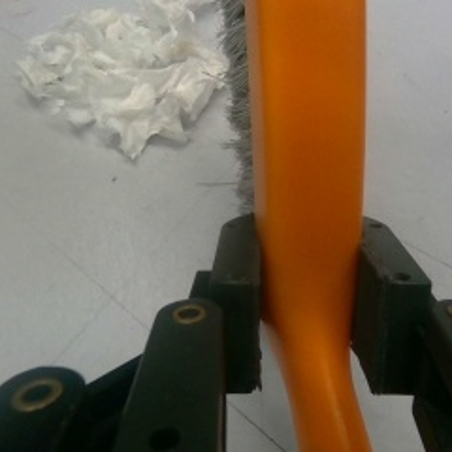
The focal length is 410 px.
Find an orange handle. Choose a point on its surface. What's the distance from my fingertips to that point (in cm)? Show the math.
Where the fingertips would meet: pixel (296, 257), depth ≈ 11.2 cm
Orange handle: pixel (306, 32), depth ≈ 7.8 cm
Forward = object depth - fingertip depth = 7.8 - 11.2 = -3.4 cm
Right of the fingertips ≈ -0.1 cm
Down from the fingertips ≈ -4.6 cm
Straight-line distance = √(forward² + right² + down²) = √((-3.4)² + (-0.1)² + (-4.6)²) = 5.7 cm
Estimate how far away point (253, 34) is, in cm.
8.3
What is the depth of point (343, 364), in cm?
9.3
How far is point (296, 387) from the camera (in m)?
0.094
